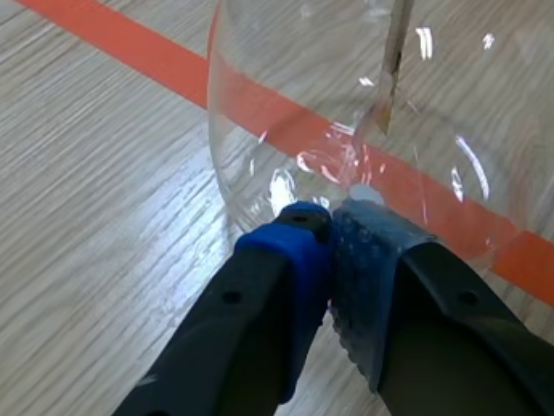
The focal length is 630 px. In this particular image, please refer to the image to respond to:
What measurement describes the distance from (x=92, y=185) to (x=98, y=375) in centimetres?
6.3

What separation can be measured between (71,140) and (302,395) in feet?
0.376

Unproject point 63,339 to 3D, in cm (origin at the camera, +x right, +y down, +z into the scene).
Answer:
(-5.7, 3.5, 16.9)

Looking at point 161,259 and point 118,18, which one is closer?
point 161,259

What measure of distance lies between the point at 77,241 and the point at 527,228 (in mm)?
134

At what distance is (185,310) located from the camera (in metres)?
0.174

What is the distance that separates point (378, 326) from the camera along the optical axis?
0.354ft

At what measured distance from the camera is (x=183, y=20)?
24.7 cm

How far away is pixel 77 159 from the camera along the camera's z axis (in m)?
0.206

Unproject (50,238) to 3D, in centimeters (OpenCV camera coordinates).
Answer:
(-6.7, 0.9, 18.8)

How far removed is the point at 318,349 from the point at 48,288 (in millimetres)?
77

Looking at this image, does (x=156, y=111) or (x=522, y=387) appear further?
(x=156, y=111)

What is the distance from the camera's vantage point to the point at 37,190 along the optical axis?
198 millimetres

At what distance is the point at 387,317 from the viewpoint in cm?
10.4

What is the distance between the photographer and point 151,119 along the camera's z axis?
0.708 ft

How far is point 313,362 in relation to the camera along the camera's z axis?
165mm

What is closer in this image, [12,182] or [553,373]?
[553,373]

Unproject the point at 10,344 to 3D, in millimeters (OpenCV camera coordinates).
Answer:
(-71, 36, 169)

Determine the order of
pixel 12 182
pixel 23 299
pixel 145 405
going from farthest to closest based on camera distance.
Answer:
pixel 12 182 > pixel 23 299 > pixel 145 405

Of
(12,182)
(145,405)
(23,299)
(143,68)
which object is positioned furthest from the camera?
(143,68)

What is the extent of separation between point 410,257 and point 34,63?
0.184 m

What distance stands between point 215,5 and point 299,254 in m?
0.173

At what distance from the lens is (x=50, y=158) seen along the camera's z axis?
207 mm
